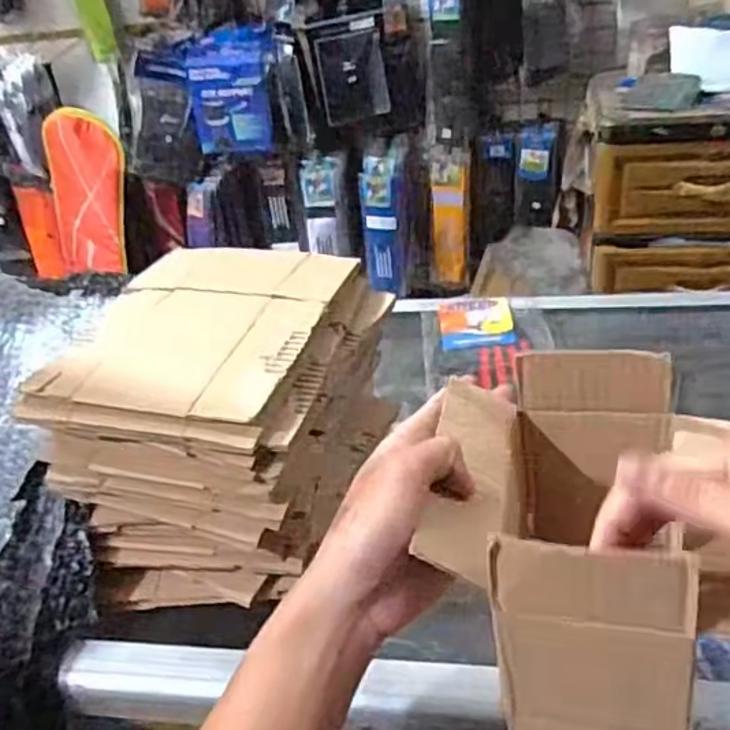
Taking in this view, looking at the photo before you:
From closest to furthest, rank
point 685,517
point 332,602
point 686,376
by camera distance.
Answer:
point 685,517 < point 332,602 < point 686,376

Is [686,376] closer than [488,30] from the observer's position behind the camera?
Yes

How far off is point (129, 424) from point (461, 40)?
1.542 m

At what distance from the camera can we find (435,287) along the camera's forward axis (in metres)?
2.058

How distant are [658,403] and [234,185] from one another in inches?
67.02

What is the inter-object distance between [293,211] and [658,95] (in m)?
0.919

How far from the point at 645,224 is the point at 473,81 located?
55.2 cm

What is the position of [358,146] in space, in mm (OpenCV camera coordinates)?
(-16, -549, 1909)

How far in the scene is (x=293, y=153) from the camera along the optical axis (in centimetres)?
192.1

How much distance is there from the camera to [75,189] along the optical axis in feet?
6.363

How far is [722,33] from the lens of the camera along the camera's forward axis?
159.3 cm

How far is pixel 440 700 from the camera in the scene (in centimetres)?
40.9

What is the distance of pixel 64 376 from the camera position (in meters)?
0.467

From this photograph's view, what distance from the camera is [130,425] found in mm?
448

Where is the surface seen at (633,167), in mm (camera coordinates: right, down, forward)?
(523, -385, 1488)

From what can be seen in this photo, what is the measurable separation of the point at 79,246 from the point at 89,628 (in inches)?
69.44

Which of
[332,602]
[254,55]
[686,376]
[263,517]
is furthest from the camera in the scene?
[254,55]

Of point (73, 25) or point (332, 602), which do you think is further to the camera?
point (73, 25)

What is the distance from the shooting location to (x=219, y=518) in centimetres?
43.9

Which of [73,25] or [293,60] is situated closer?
[293,60]

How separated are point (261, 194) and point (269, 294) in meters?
1.506

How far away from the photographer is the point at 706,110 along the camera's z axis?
146.0 centimetres

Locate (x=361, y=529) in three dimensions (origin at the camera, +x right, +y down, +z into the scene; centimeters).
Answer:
(-0.2, 7.0, 32.4)
